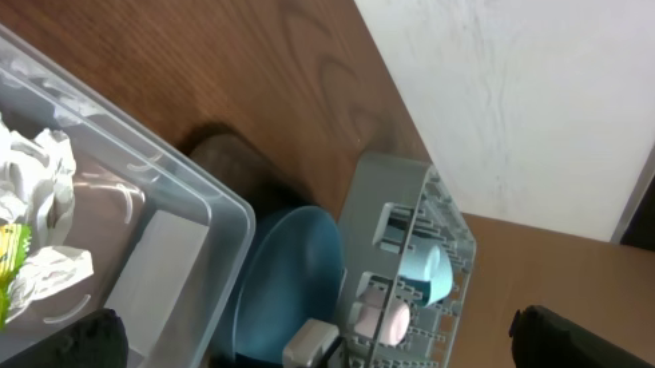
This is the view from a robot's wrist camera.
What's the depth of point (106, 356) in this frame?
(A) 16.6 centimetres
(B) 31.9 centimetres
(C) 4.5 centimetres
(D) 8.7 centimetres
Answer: D
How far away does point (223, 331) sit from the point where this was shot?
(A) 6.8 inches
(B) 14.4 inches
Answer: B
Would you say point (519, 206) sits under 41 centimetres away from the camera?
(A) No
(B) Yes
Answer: A
